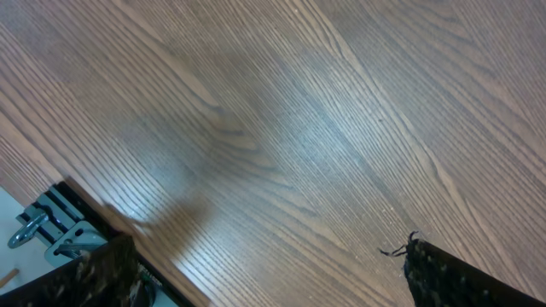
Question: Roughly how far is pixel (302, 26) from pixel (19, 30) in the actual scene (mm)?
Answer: 318 millimetres.

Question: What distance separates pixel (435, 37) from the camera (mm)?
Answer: 331 millimetres.

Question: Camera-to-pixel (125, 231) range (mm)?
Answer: 347 millimetres.

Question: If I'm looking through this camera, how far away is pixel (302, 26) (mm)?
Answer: 322 millimetres.

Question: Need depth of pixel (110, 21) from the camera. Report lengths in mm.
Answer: 310 millimetres.

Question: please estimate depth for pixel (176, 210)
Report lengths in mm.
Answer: 347 millimetres.

